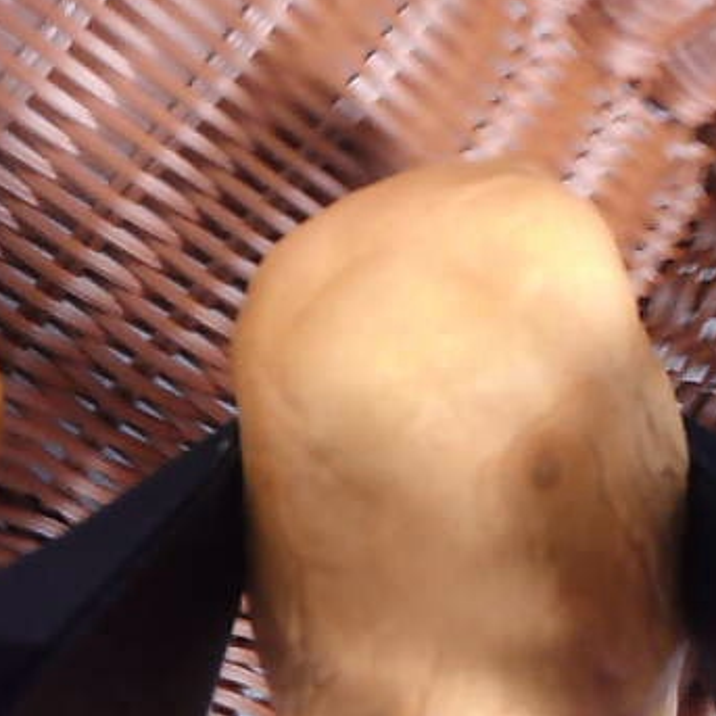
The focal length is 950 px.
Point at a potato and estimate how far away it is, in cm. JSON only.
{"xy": [464, 462], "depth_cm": 10.9}
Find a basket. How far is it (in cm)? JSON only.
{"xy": [90, 63], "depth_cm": 19.0}
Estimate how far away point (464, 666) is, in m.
0.109
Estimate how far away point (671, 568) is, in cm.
12.1
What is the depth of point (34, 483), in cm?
19.4
